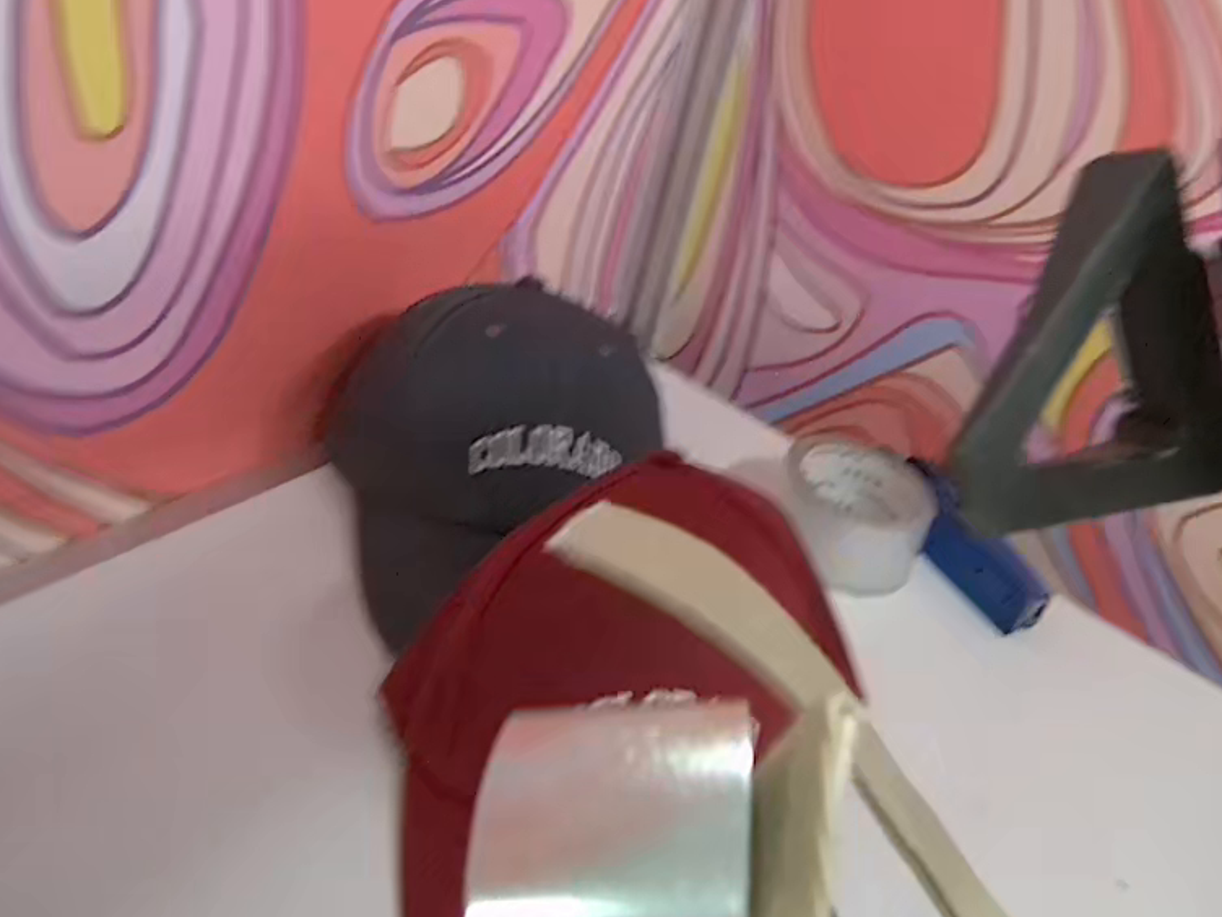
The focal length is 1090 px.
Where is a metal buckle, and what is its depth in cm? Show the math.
Pixel: (610, 833)
Opposite edges: (472, 825), (749, 825)
Apparent size = 749 - 472 = 277 px
Real size ≈ 2.1 cm
Distance from the camera = focal length * real size / apparent size = 1090 * 2.1 / 277 = 8.3 cm
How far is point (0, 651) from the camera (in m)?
0.444
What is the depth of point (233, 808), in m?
0.415
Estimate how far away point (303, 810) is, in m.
0.424
